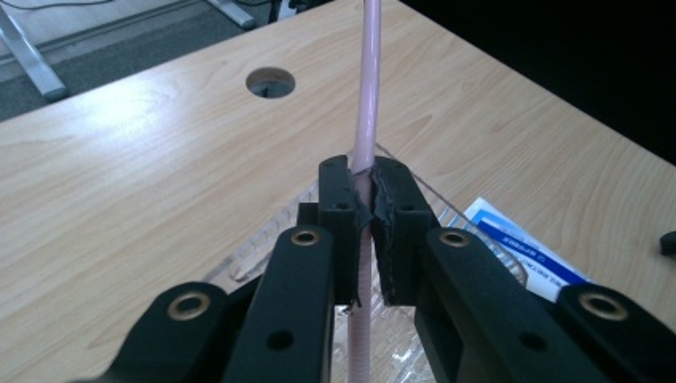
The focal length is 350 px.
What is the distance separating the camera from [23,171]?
256mm

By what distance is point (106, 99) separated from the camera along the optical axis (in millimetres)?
305

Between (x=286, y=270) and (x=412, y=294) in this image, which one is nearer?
(x=286, y=270)

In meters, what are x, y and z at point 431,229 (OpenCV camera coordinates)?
(0.023, 0.009, 0.085)

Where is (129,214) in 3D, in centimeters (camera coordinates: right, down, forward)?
(-15.0, 1.6, 24.8)

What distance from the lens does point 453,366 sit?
0.07m

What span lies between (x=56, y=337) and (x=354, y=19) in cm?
41.8

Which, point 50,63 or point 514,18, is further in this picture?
point 50,63

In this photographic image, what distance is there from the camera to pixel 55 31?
49.26 inches

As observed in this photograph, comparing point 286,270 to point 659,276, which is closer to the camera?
point 286,270

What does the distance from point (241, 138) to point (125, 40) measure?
4.364 ft

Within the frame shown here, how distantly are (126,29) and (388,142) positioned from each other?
57.07 inches

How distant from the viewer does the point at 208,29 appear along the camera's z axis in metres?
1.40

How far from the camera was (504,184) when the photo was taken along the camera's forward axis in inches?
12.04

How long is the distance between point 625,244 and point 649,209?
57 mm

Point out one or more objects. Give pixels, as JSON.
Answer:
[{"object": "pink toothbrush", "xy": [365, 112]}]

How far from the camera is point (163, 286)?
222 millimetres

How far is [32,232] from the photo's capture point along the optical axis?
23.2 centimetres
